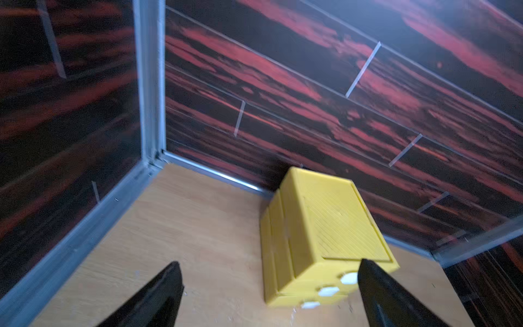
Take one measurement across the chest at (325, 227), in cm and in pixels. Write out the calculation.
Actual size ~ 27.7 cm
Opposite edges: (262, 262), (366, 206)
Size in the image = sqrt((366 - 262)**2 + (262 - 206)**2) = 118 px
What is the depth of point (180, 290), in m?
0.10
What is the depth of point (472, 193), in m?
0.55
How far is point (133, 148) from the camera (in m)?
0.49
